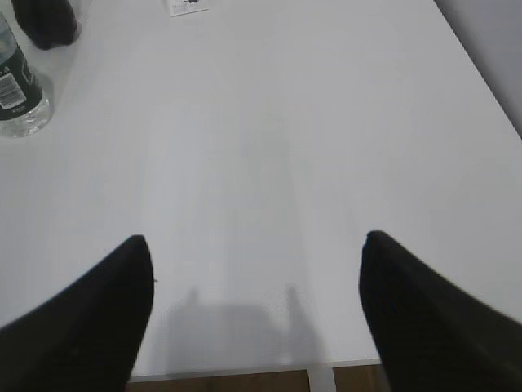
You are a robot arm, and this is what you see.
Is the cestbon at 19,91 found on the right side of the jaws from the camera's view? No.
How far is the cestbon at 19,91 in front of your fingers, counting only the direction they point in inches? 9.4 inches.
